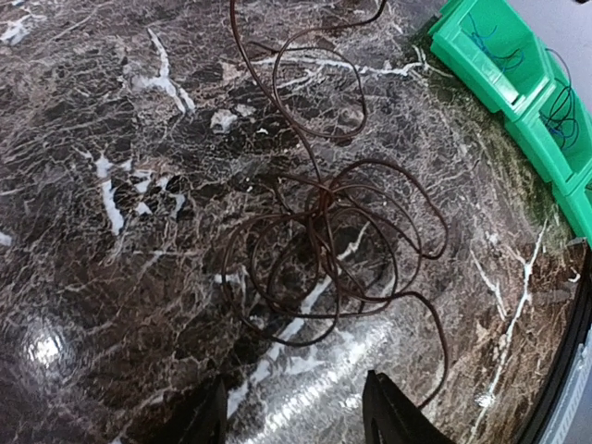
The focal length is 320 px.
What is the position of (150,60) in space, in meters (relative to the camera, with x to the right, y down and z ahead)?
(-0.079, -0.093, 0.154)

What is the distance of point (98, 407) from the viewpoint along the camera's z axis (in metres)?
0.102

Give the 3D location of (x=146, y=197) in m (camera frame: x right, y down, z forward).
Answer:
(-0.065, -0.012, 0.135)

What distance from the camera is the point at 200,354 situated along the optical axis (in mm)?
126

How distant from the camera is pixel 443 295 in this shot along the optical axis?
7.36 inches

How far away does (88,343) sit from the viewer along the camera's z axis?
10.9cm

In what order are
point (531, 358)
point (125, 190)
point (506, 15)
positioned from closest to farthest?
point (125, 190)
point (531, 358)
point (506, 15)

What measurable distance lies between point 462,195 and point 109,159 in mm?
237

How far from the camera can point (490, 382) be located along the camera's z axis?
18.6 cm

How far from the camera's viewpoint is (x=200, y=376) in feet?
0.405

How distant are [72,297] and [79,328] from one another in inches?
0.54

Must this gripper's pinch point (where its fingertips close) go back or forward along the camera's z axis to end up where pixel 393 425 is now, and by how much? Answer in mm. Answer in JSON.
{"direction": "back", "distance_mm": 29}

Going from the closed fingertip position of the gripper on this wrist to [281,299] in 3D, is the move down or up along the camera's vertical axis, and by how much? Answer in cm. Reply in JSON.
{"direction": "up", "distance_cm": 1.8}

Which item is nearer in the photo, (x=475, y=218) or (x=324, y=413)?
(x=324, y=413)

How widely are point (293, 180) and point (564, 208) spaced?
0.386 meters

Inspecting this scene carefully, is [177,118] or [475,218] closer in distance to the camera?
[177,118]

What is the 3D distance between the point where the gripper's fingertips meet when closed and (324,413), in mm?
63

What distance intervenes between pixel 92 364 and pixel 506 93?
1.236 ft

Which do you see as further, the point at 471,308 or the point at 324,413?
the point at 471,308

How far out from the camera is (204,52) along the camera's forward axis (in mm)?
168

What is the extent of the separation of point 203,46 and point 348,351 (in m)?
0.193

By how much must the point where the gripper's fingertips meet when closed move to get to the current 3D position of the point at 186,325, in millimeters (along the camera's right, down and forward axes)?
(-46, -10, 35)

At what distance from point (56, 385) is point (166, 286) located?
0.069 metres

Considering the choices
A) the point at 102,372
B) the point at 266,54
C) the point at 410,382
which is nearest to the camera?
the point at 102,372

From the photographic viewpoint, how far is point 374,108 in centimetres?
20.8

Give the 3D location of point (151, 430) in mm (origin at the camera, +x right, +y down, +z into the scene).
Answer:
(-59, 89, 108)

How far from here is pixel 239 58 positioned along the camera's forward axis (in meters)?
0.176
